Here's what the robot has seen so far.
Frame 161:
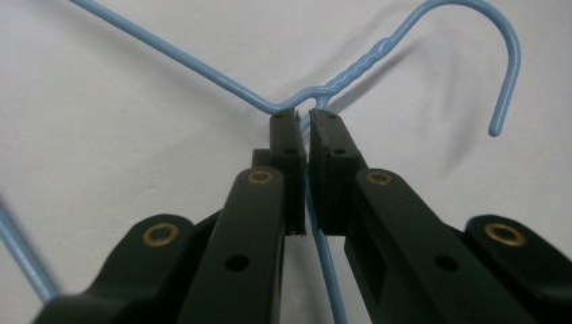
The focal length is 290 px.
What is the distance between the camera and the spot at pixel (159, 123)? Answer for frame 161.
11.7 centimetres
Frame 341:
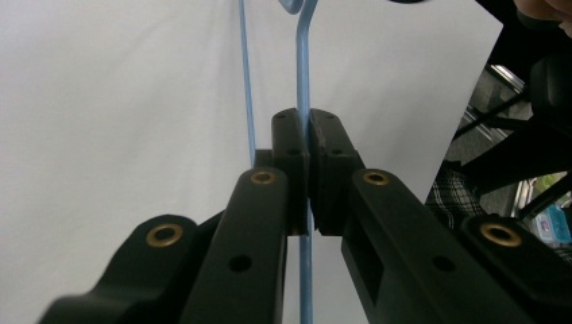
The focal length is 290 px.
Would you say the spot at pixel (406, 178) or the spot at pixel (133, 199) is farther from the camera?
the spot at pixel (406, 178)
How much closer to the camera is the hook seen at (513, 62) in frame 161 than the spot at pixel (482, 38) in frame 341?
26.3 centimetres
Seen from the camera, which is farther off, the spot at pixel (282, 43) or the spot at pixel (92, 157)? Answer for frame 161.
the spot at pixel (282, 43)
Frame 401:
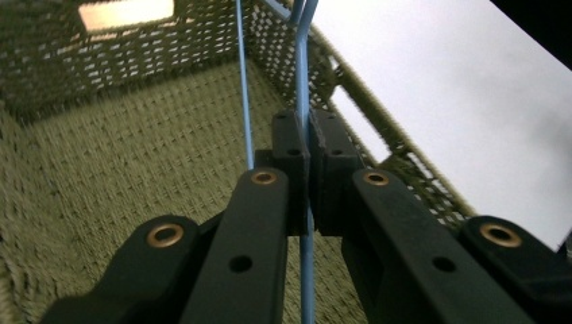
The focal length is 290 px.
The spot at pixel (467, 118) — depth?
43.6 centimetres
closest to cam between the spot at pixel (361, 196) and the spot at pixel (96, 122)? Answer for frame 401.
the spot at pixel (361, 196)
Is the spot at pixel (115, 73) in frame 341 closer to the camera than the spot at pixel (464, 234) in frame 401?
no
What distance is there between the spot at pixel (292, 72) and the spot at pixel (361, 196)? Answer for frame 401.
27.8 centimetres
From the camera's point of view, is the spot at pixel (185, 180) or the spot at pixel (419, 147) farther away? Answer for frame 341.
the spot at pixel (419, 147)
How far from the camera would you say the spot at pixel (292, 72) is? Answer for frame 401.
32.6 centimetres
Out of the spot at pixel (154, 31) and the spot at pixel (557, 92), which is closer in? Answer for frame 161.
the spot at pixel (154, 31)
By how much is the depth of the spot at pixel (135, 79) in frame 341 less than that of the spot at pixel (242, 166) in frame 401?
6.9 centimetres
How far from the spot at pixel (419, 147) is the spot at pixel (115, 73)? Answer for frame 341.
29.1 centimetres
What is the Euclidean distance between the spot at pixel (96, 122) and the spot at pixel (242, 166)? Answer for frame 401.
14.3 centimetres
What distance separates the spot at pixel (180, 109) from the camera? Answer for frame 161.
11.9 centimetres
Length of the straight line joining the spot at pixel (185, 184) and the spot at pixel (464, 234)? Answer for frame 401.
24.8 centimetres
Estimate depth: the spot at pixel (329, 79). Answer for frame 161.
13.3 centimetres
